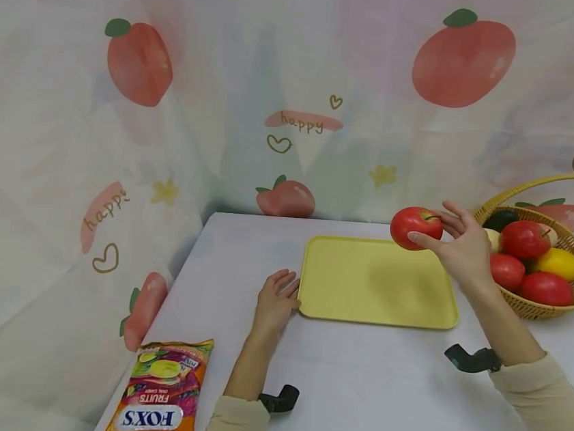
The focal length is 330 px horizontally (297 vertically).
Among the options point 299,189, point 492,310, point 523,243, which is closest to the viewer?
point 492,310

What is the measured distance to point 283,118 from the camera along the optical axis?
25.56 inches

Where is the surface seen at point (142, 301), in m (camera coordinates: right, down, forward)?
(-0.264, 0.175, 0.636)

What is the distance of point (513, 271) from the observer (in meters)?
0.59

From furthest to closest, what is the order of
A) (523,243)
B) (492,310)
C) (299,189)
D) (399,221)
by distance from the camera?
(299,189), (523,243), (399,221), (492,310)

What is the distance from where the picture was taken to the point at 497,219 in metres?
0.68

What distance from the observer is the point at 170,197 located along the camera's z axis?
714mm

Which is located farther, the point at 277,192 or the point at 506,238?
the point at 277,192

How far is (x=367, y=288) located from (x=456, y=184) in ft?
1.02

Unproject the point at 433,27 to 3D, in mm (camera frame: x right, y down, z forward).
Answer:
(216, -309, 462)

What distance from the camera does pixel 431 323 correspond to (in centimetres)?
59.6

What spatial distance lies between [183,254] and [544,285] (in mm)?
732

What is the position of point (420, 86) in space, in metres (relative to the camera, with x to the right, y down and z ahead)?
(0.226, -0.242, 0.533)

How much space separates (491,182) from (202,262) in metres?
0.67

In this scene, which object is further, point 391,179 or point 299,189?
point 299,189

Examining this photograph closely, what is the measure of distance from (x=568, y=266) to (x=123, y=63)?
891mm

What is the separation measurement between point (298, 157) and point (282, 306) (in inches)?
13.63

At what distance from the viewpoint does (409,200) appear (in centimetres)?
73.8

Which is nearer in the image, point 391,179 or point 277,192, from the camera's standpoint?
point 391,179

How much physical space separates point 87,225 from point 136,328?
25.1 cm

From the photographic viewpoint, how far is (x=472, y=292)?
42.0 centimetres

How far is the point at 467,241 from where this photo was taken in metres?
0.45

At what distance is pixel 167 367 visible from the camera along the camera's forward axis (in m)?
0.57
